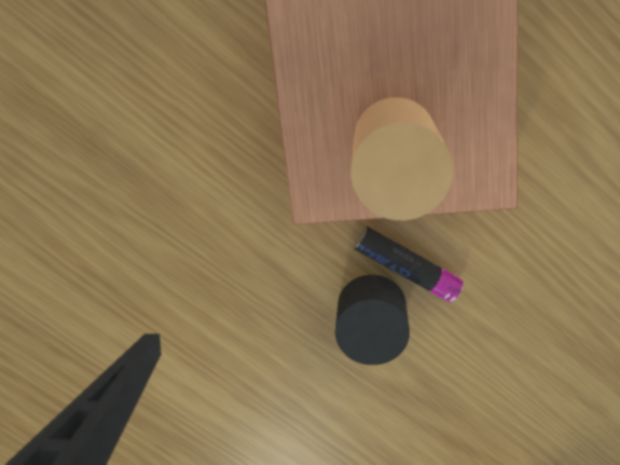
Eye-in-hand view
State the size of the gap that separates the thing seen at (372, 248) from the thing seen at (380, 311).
0.6 centimeters
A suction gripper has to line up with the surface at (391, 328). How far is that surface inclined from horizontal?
0 deg
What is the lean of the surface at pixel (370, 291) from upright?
0 deg
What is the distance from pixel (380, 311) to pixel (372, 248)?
2.3 centimeters
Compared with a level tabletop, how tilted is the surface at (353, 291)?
90 deg
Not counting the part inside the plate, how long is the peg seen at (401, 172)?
4.0 centimeters
